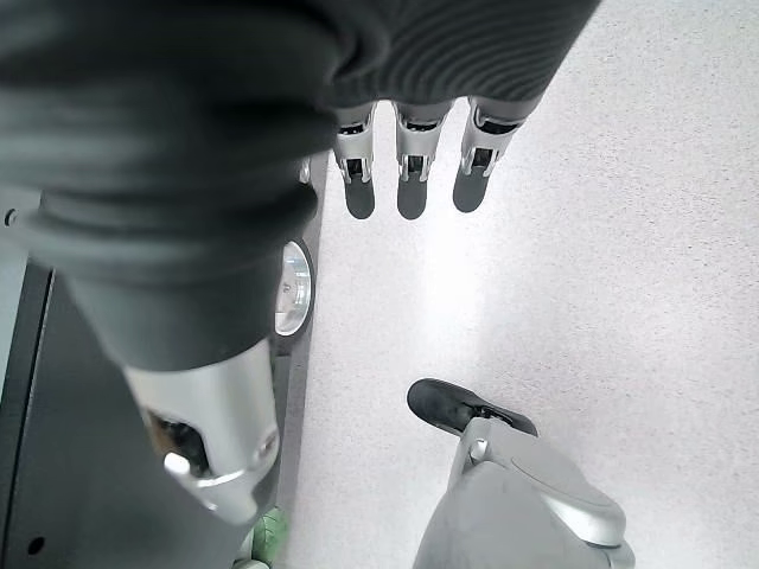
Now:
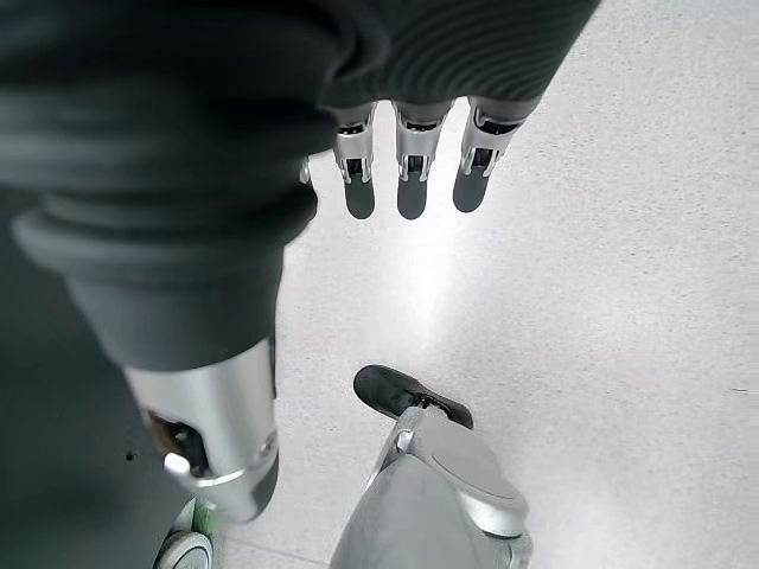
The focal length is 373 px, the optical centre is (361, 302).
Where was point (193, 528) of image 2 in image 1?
[253, 556]
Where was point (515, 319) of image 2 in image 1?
[571, 322]
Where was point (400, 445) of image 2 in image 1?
[473, 454]
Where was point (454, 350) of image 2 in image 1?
[509, 358]
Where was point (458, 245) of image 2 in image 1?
[503, 252]
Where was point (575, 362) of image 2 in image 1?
[642, 363]
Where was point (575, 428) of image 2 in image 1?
[650, 433]
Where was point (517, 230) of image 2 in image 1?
[564, 232]
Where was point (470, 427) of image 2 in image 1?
[536, 437]
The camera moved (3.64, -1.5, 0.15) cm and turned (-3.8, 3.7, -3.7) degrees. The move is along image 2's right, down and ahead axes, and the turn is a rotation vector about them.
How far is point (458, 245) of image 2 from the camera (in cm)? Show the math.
Match in image 1: (503, 252)
Lens distortion: small
Without the rotation = (503, 252) rotated by (3.8, -3.7, 3.7) degrees = (481, 236)
Shift in x = 481 - 458 = 23 px
Pixels from centre = 481 - 361 = 120 px
Depth = (focal length * move right - pixels from centre * move ahead) / shift = (373 * 3.64 - 120 * 0.15) / 23 = (1357.72 - 18) / 23 = 1339.72 / 23 = 58.2 cm
